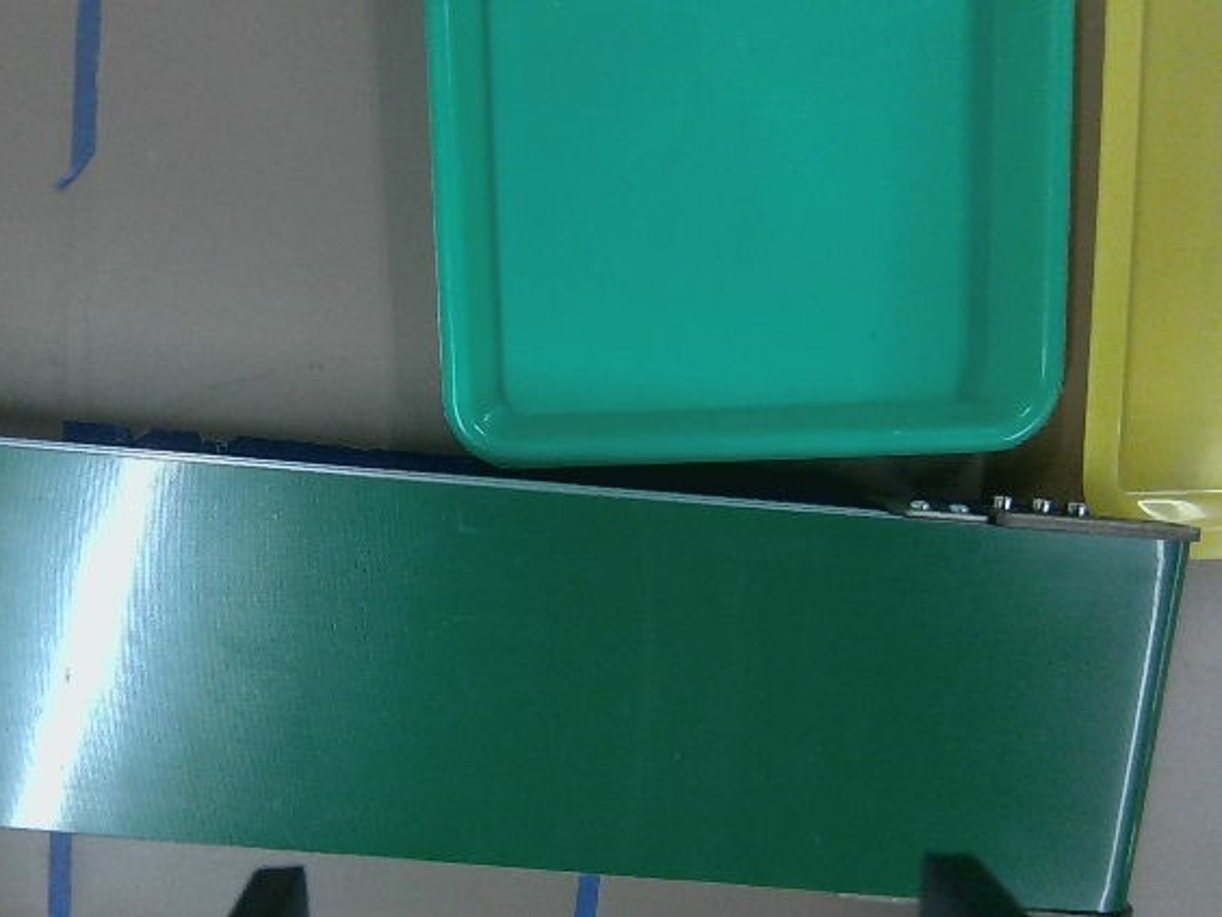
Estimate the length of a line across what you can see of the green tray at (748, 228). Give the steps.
Real size ≈ 24.9 cm
Edge pixels: (438, 231), (1067, 231)
Apparent size = 1067 − 438 = 629 px
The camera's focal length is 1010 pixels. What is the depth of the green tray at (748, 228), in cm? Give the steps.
Depth = focal length × real size ÷ apparent size = 1010 × 24.9 ÷ 629 = 40.0 cm
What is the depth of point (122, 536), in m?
0.377
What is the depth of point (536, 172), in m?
0.417
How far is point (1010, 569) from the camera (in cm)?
37.6
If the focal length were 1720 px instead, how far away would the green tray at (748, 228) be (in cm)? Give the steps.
Depth = focal length × real size ÷ apparent size = 1720 × 24.9 ÷ 629 = 68.1 cm
